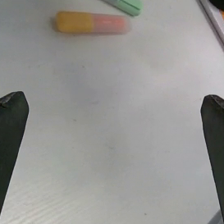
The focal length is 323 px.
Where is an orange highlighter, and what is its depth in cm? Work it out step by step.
Pixel: (91, 22)
Opposite edges: (91, 33), (92, 13)
Size in the image = sqrt((92 - 91)^2 + (33 - 13)^2) = 20 px
Actual size ≈ 2.4 cm
Depth = focal length * actual size / size in the image = 323 * 2.4 / 20 = 38.8 cm
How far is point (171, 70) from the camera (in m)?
0.486
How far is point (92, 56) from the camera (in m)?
0.386
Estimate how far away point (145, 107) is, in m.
0.422
